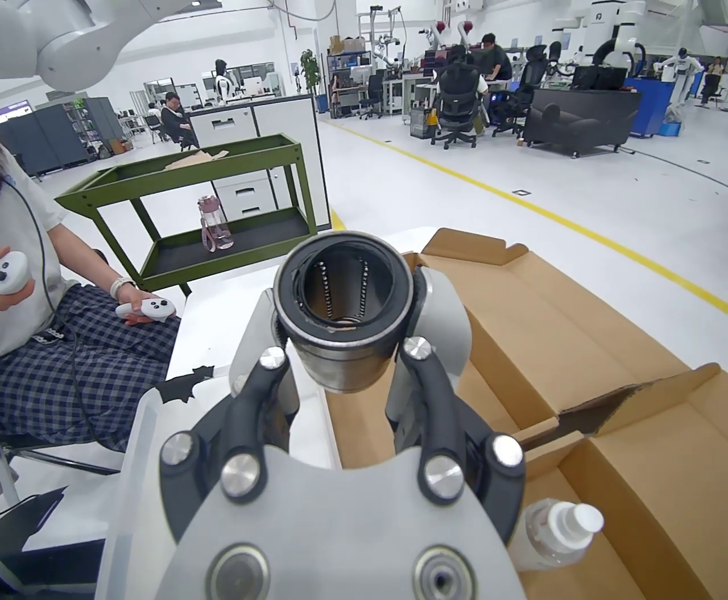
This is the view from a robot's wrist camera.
quick q: the spot at (163, 549) under 0.1 m from the cam? Write 1 for yes and 0 for no.

0

quick q: the spot at (200, 238) under 3 m from the cam? Write 1 for yes and 0 for no.

1

quick q: the spot at (627, 63) under 1 m from the cam? Write 1 for yes and 0 for no.

0

